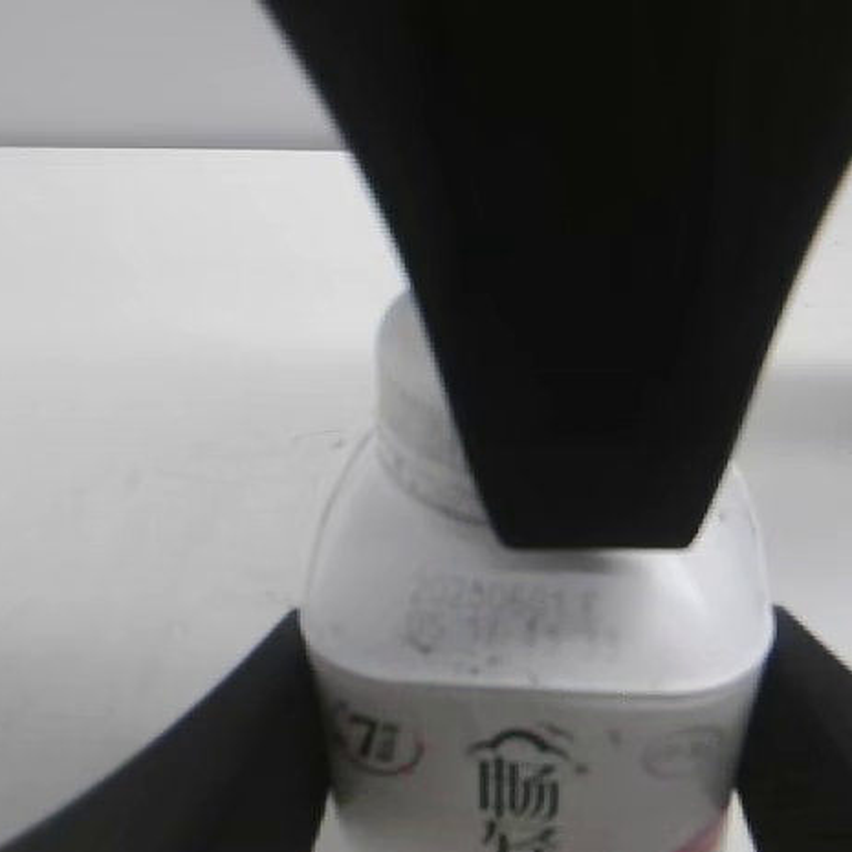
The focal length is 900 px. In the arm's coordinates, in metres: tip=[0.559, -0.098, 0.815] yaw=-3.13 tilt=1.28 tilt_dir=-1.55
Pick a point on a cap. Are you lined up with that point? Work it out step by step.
Cap: pixel (409, 413)
Where the gripper would land, going straight down: (535, 676)
Offset right in the picture ~ -0.013 m
Offset up in the picture ~ 0.003 m
Picture right, in the arm's axes = (cos(yaw), sin(yaw)) = (cos(-3.13), sin(-3.13)) = (-1.000, -0.012)
Picture up, in the arm's axes = (-sin(yaw), cos(yaw)) = (0.012, -1.000)
Move = offset right * picture right + offset up * picture up = -0.013 * (-1.000, -0.012) + 0.003 * (0.012, -1.000) = (0.013, -0.003) m
New position = tip + move = (0.559, -0.098) + (0.013, -0.003) = (0.572, -0.101) m
Distance to move = sqrt(0.013**2 + (-0.003)**2) = 0.013 m
Lined up (within 0.02 m)? 0.013 < 0.02, so yes
